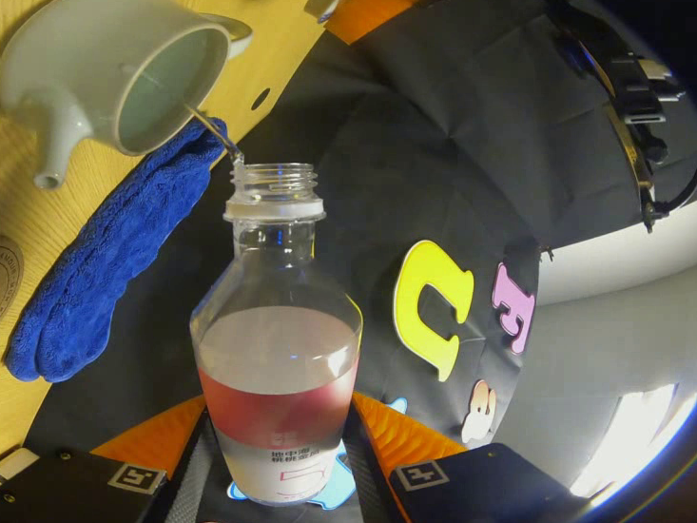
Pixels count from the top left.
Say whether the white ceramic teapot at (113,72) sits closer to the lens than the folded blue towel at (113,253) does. yes
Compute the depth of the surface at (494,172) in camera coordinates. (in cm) 89.4 cm from the camera.
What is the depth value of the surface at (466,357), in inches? 33.0 in or so.
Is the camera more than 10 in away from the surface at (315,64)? yes
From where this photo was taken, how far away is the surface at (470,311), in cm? Depth: 88.3 cm.
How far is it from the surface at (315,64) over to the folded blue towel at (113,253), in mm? Estimated: 638 mm.
